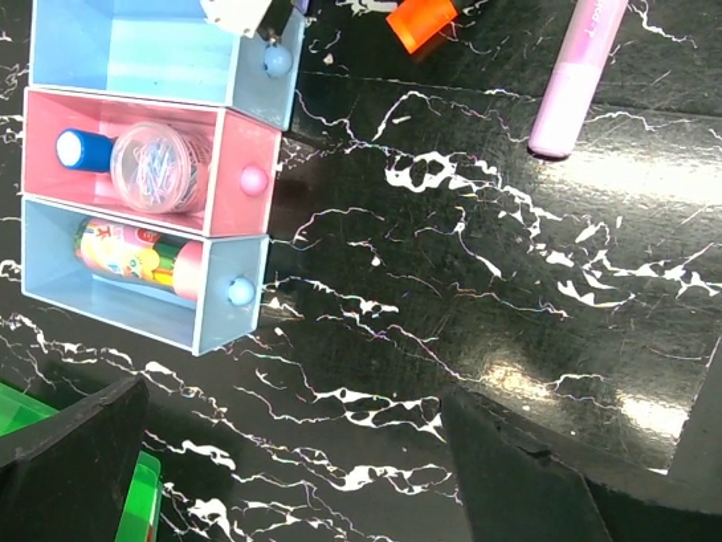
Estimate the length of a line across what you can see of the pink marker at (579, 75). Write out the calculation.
Actual span ≈ 2.3 cm
Opposite edges: (555, 67), (597, 82)
Span in the image = √((597 - 555)² + (82 - 67)²) = 45 px
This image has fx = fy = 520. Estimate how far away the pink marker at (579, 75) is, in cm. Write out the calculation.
Depth = focal length × actual span / span in the image = 520 × 2.3 / 45 = 26.6 cm
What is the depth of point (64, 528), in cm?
9.8
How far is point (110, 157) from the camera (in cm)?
35.1
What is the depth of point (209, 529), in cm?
44.2
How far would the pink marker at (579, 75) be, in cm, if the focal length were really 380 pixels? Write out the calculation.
Depth = focal length × actual span / span in the image = 380 × 2.3 / 45 = 19.4 cm
